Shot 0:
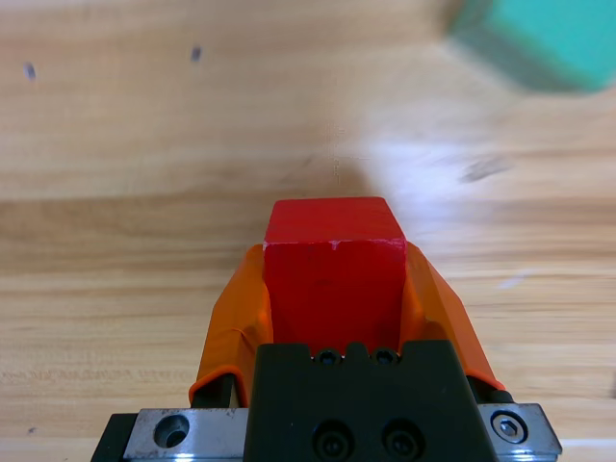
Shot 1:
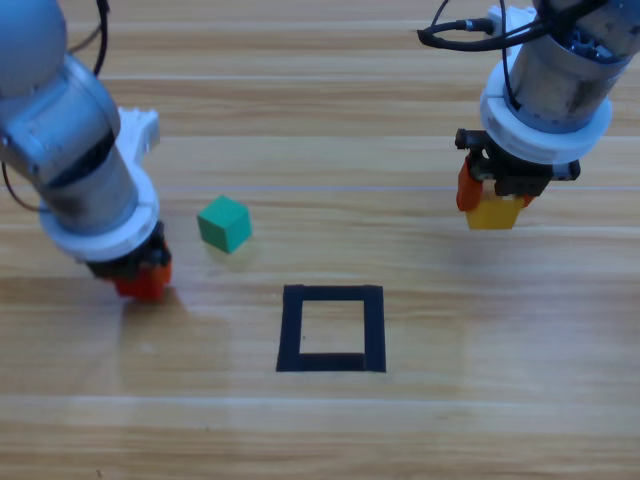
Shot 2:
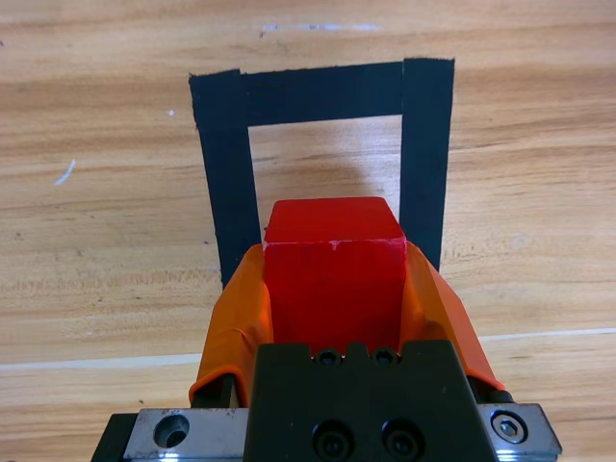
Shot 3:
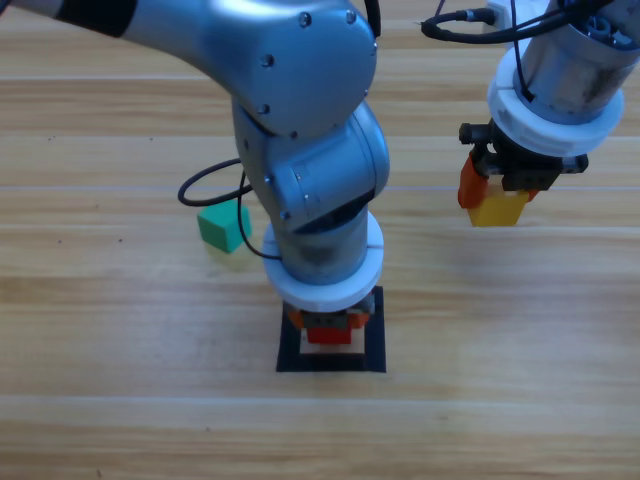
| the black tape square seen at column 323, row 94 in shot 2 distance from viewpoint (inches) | 6 |
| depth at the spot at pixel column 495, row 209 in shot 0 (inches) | 6 |
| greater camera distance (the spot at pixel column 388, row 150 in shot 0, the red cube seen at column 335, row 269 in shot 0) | spot at pixel column 388, row 150 in shot 0 |
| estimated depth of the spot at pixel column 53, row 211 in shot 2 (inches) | 6 |
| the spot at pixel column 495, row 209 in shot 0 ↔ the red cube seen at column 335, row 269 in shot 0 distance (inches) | 4 |
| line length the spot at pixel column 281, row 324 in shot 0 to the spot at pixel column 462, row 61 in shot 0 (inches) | 5 |
